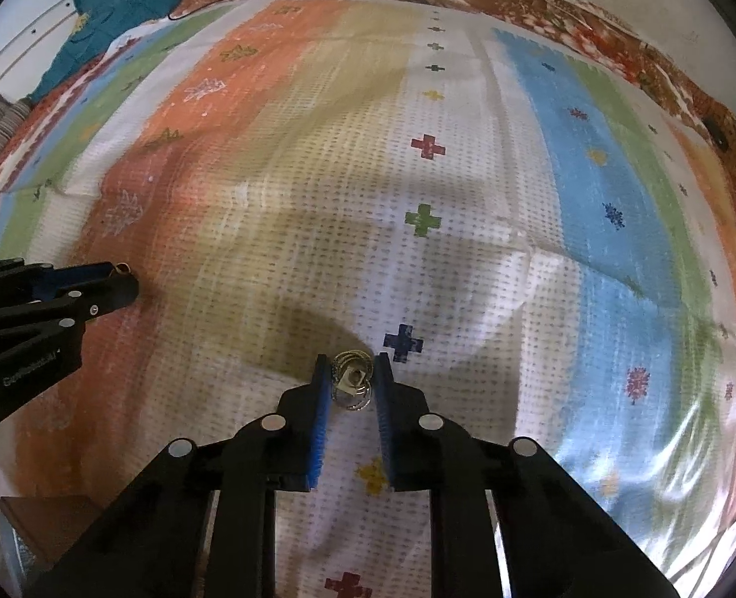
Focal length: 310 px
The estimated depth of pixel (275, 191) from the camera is 5.7 inches.
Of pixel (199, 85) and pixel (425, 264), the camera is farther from pixel (199, 85).
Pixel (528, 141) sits 6.7 inches from the camera.
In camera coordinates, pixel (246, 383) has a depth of 4.6 inches.
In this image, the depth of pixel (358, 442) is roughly 4.4 inches.
